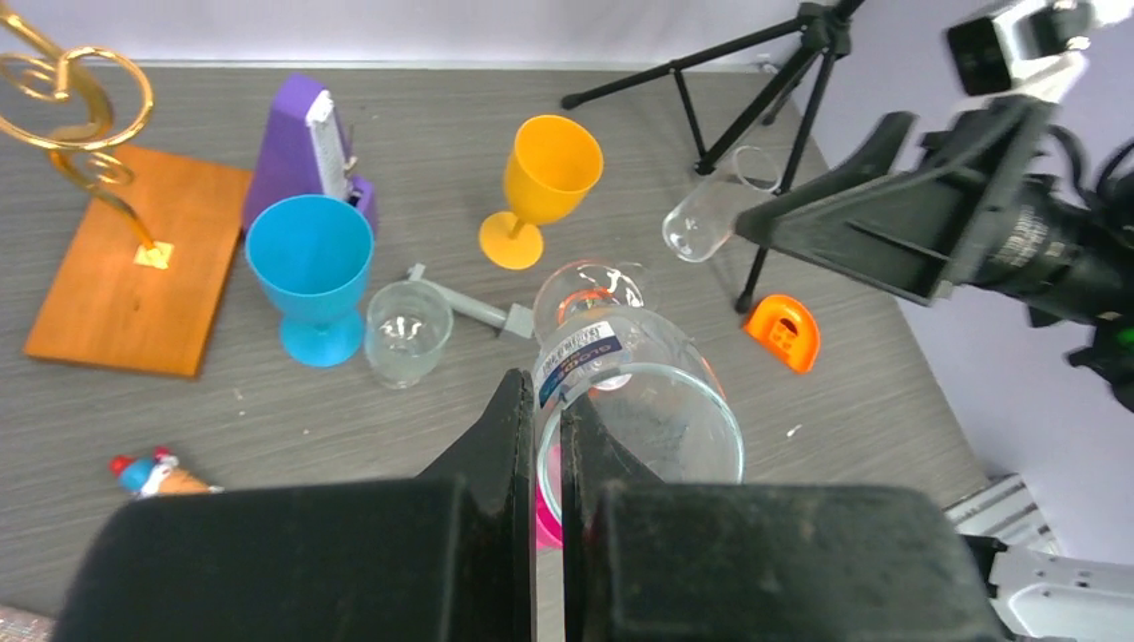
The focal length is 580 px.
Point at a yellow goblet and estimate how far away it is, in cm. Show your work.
Position in the image: (573, 166)
Edge pixels: (503, 180), (574, 208)
Size in pixels = √((574 − 503)² + (208 − 180)²) = 76 px
Physical size ≈ 7.1 cm
Depth = focal length × physical size / size in pixels = 580 × 7.1 / 76 = 54.2 cm
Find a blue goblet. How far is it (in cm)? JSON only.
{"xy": [309, 244], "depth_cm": 46.0}
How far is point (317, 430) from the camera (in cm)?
51.9
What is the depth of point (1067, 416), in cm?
72.9
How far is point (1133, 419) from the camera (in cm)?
67.5
